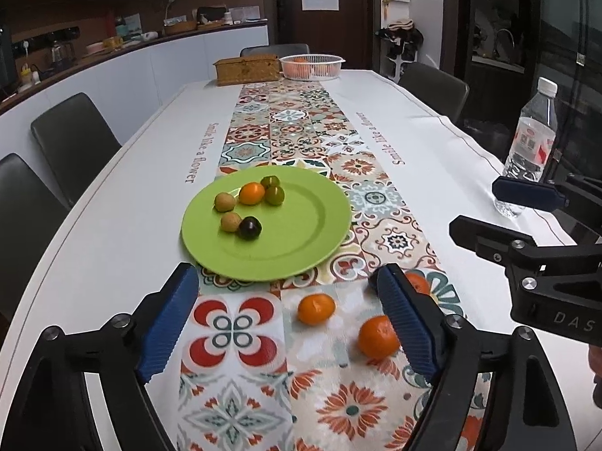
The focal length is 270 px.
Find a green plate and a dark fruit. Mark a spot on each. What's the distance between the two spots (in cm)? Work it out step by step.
Green plate: pixel (302, 232), depth ~ 33.3 cm
Dark fruit: pixel (250, 228), depth ~ 31.8 cm
Difference in the image plane ~ 6.2 cm
Depth difference = 33.3 - 31.8 = 1.5 cm
Total distance = sqrt(difference in the image plane**2 + depth difference**2) = sqrt(6.2**2 + 1.5**2) = 6.4 cm
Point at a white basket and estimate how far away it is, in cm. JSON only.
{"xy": [316, 67], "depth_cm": 95.1}
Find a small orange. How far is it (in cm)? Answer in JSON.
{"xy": [378, 341], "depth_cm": 19.2}
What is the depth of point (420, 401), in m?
0.16
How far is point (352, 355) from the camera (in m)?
0.21
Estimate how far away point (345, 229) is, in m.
0.31
